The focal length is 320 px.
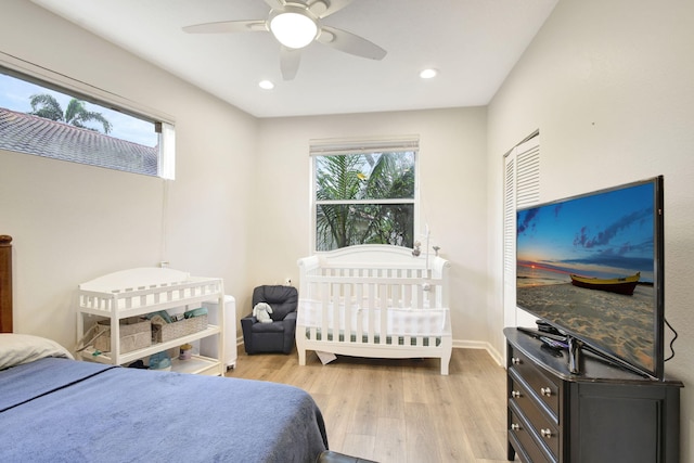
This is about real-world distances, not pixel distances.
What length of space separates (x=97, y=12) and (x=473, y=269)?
363 centimetres

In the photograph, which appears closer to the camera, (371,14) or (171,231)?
(371,14)

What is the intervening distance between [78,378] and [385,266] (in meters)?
2.66

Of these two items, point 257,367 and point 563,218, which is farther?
point 257,367

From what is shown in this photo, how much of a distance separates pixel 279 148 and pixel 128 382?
2.97 metres

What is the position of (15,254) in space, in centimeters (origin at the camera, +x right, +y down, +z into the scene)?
(-180, 12, 171)

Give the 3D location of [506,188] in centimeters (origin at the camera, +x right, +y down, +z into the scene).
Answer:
(142, -38, 280)

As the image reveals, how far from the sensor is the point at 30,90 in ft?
6.00

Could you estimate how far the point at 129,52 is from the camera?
2.30 meters

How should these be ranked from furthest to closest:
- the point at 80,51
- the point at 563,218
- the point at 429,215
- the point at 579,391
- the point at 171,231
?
the point at 429,215, the point at 171,231, the point at 80,51, the point at 563,218, the point at 579,391

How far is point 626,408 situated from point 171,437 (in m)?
1.44

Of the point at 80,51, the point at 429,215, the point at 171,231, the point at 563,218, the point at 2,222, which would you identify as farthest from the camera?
the point at 429,215

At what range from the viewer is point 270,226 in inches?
150

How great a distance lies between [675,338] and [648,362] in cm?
22

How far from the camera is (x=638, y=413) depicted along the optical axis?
1.01 meters

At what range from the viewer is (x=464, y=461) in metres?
1.68

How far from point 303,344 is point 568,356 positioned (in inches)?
87.7

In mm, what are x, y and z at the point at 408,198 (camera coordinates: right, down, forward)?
(702, -373, 3621)

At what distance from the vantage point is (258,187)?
3.86 m

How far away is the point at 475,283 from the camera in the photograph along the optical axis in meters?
3.37

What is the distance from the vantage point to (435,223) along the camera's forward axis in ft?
11.4

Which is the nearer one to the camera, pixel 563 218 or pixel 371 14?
pixel 563 218

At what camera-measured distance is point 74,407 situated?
1.13 metres
